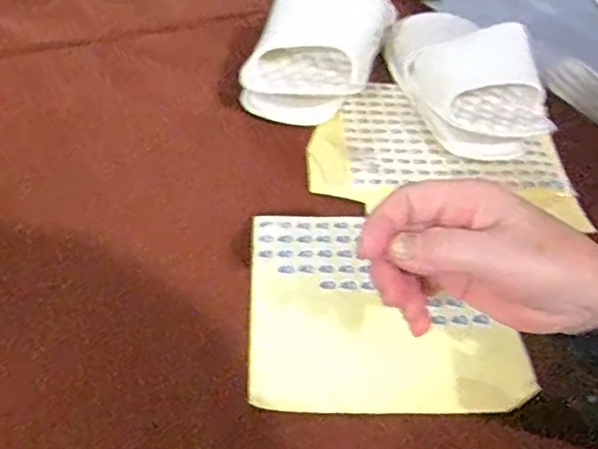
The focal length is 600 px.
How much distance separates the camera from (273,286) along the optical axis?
1.322ft

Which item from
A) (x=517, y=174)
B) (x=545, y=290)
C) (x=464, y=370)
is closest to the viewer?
(x=545, y=290)

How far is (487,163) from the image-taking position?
49.4 cm

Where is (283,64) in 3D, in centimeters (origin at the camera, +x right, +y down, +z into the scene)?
(-1.3, -14.3, 53.2)

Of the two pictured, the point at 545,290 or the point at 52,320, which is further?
the point at 52,320

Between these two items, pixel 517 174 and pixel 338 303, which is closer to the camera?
pixel 338 303

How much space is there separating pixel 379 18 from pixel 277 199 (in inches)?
10.88

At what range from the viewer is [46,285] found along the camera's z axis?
16.79 inches

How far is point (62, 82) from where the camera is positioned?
57.3 centimetres

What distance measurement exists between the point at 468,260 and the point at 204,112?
0.327 meters

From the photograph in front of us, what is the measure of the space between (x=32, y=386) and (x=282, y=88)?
0.290 m

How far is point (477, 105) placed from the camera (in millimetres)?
514

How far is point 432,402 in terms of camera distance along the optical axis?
35.0cm

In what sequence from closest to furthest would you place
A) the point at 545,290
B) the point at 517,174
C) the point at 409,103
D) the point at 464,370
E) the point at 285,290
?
the point at 545,290, the point at 464,370, the point at 285,290, the point at 517,174, the point at 409,103

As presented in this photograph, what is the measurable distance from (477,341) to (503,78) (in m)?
0.262

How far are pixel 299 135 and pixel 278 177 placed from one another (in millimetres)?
56

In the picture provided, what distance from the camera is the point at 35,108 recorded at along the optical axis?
1.790 feet

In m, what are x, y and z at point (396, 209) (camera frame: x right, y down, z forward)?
(0.051, -0.008, 0.311)

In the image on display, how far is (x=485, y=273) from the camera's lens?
0.959 ft

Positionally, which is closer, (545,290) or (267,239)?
(545,290)

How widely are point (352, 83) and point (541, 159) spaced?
17.3cm

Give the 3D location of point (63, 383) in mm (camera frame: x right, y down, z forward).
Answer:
(-153, 104, 391)

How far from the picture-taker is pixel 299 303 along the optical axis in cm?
39.6
